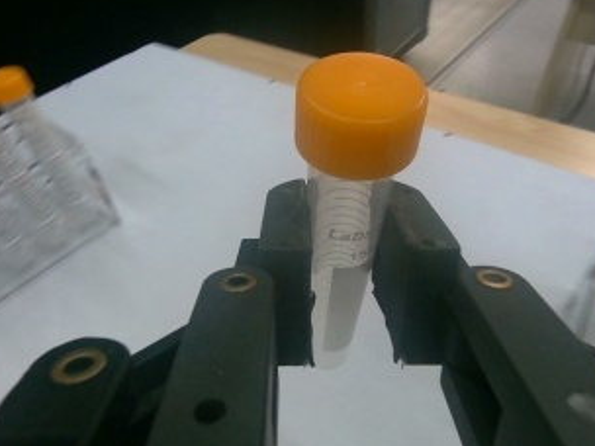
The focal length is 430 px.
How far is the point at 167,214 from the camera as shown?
12.81 inches

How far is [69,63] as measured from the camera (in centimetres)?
94.4

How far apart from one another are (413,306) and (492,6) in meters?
2.780

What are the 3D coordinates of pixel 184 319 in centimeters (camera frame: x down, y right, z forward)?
(5.9, -6.8, 25.9)

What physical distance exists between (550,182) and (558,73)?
1303 mm

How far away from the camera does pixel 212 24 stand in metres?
1.386

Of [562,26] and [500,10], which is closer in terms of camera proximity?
[562,26]

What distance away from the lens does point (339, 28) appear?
4.696 ft

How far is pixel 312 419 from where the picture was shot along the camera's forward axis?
21.3 centimetres

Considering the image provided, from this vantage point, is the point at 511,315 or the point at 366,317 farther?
the point at 366,317

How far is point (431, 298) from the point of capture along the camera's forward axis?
7.8 cm

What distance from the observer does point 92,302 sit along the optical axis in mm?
274

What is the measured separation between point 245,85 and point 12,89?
0.258 metres

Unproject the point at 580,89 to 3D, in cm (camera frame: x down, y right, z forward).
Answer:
(-42.7, 90.1, 131.5)

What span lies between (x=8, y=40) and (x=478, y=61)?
178.1 cm

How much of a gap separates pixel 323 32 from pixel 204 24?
398mm

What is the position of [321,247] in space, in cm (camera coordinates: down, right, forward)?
(0.5, 0.5, 8.7)

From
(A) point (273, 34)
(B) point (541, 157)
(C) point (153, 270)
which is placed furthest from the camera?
(A) point (273, 34)

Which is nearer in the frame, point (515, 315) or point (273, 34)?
point (515, 315)

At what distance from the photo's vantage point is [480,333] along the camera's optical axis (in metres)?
0.064

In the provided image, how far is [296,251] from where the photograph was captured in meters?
0.077

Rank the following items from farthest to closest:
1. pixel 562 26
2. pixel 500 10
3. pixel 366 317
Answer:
pixel 500 10
pixel 562 26
pixel 366 317

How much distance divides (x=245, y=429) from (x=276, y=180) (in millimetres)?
302
